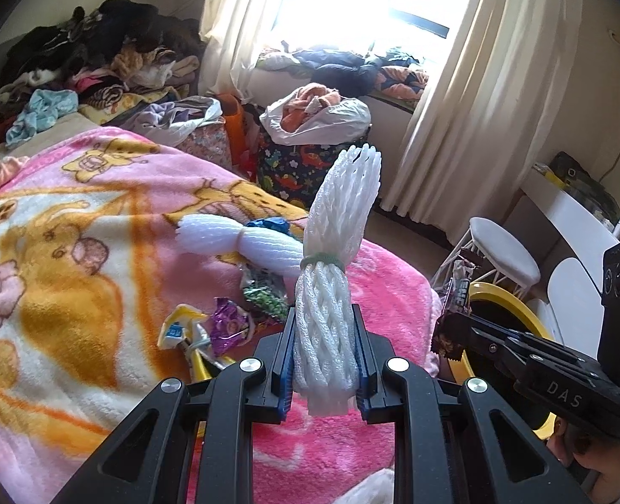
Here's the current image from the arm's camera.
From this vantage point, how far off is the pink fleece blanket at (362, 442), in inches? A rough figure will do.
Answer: 7 inches.
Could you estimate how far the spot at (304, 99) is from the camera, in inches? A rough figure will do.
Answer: 40 inches.
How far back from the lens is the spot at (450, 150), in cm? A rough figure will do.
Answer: 107 centimetres.
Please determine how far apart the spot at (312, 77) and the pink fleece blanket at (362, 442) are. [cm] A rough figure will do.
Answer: 161 centimetres.
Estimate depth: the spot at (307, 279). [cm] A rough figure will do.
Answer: 11 centimetres.
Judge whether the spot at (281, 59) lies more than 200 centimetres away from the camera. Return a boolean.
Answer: False
